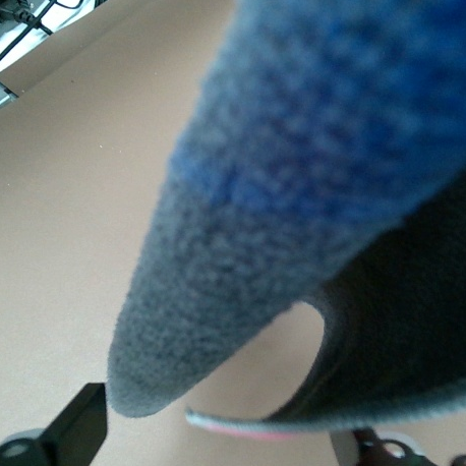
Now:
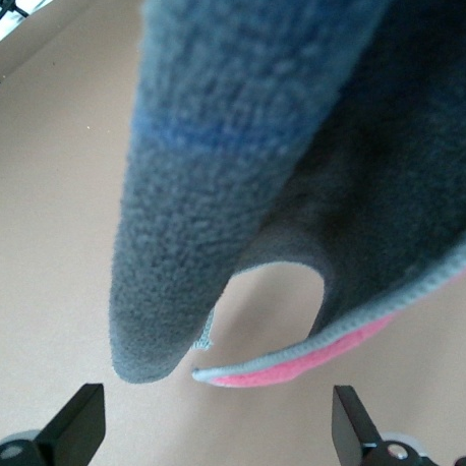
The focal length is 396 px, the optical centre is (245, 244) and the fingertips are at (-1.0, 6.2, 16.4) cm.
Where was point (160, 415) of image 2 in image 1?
[148, 444]
